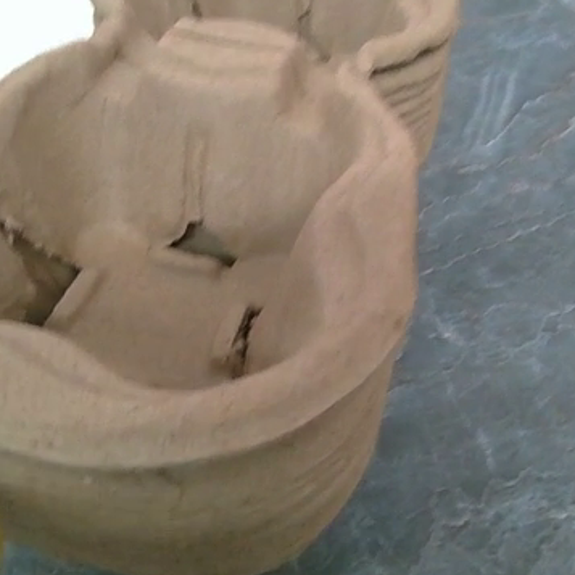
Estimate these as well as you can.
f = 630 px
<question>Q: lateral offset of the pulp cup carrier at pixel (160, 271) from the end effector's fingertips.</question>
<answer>35 millimeters left</answer>
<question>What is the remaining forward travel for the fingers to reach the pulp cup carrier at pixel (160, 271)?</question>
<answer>65 millimeters</answer>
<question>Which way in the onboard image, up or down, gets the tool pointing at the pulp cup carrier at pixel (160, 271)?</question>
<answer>up</answer>
